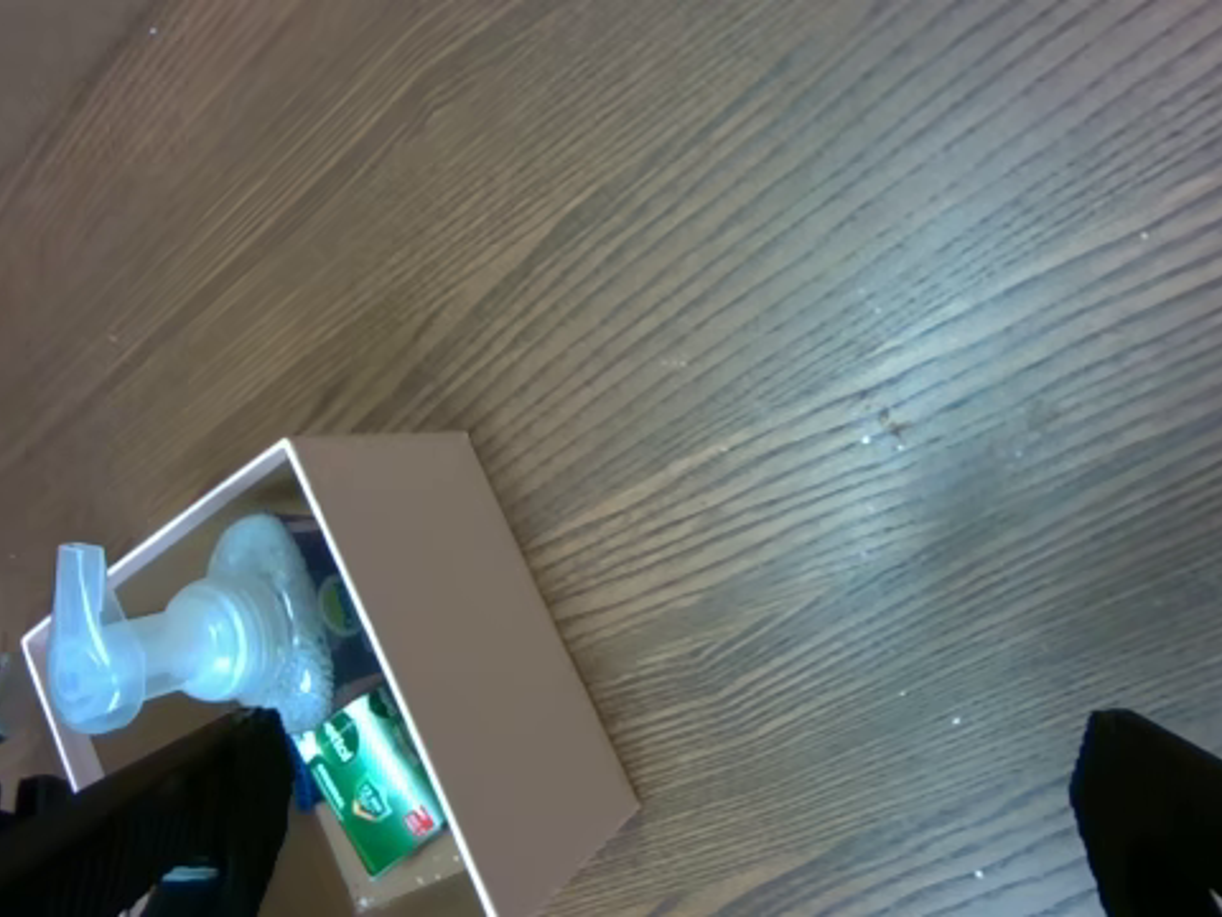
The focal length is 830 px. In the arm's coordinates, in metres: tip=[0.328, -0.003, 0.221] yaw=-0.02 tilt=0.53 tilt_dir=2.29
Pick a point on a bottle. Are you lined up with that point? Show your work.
Bottle: at (232, 648)
Spot straight below the gripper: (903, 524)
Offset right in the picture ≈ -0.205 m
Offset up in the picture ≈ -0.039 m
Picture right, in the arm's axes = (cos(yaw), sin(yaw)) = (cos(-0.02), sin(-0.02)) = (1.000, -0.020)
Picture up, in the arm's axes = (-sin(yaw), cos(yaw)) = (0.020, 1.000)
Move = offset right · picture right + offset up · picture up = -0.205 · (1.000, -0.020) + (-0.039) · (0.020, 1.000) = (-0.206, -0.035) m
New position = tip + move = (0.328, -0.003) + (-0.206, -0.035) = (0.122, -0.038) m
Distance to move = √((-0.206)² + (-0.035)²) = 0.209 m
Lined up (within 0.02 m)? 0.209 ≥ 0.02, so no
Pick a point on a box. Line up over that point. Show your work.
Box: at (505, 727)
Spot straight below the gripper: (903, 524)
Offset right in the picture ≈ -0.137 m
Offset up in the picture ≈ -0.077 m
Picture right, in the arm's axes = (cos(yaw), sin(yaw)) = (cos(-0.02), sin(-0.02)) = (1.000, -0.020)
Picture up, in the arm's axes = (-sin(yaw), cos(yaw)) = (0.020, 1.000)
Move = offset right · picture right + offset up · picture up = -0.137 · (1.000, -0.020) + (-0.077) · (0.020, 1.000) = (-0.139, -0.074) m
New position = tip + move = (0.328, -0.003) + (-0.139, -0.074) = (0.189, -0.077) m
Distance to move = √((-0.139)² + (-0.074)²) = 0.157 m
Lined up before the move (within 0.02 m)? 0.157 ≥ 0.02, so no
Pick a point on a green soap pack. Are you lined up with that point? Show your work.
Green soap pack: at (357, 752)
Spot straight below the gripper: (903, 524)
Offset right in the picture ≈ -0.245 m
Offset up in the picture ≈ -0.118 m
Picture right, in the arm's axes = (cos(yaw), sin(yaw)) = (cos(-0.02), sin(-0.02)) = (1.000, -0.020)
Picture up, in the arm's axes = (-sin(yaw), cos(yaw)) = (0.020, 1.000)
Move = offset right · picture right + offset up · picture up = -0.245 · (1.000, -0.020) + (-0.118) · (0.020, 1.000) = (-0.247, -0.113) m
New position = tip + move = (0.328, -0.003) + (-0.247, -0.113) = (0.081, -0.116) m
Distance to move = √((-0.247)² + (-0.113)²) = 0.272 m
Lined up (within 0.02 m)? 0.272 ≥ 0.02, so no
